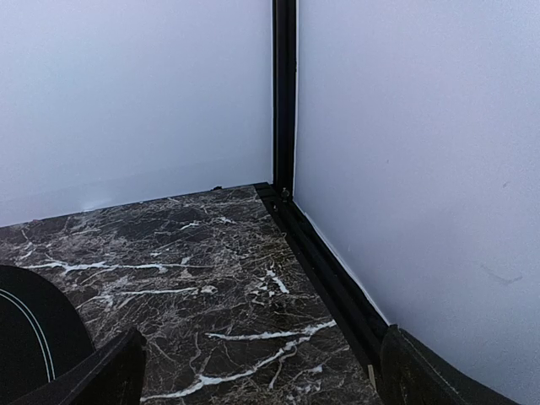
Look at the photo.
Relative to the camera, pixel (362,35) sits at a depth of 24 cm.
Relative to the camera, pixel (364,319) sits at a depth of 26 cm.
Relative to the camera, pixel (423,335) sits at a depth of 22 cm.
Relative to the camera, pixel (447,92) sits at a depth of 17 cm.
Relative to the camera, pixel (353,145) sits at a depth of 30 cm.
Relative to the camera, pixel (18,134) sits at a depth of 34 cm.
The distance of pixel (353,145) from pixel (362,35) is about 12 cm.
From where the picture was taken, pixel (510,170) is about 13 cm away.
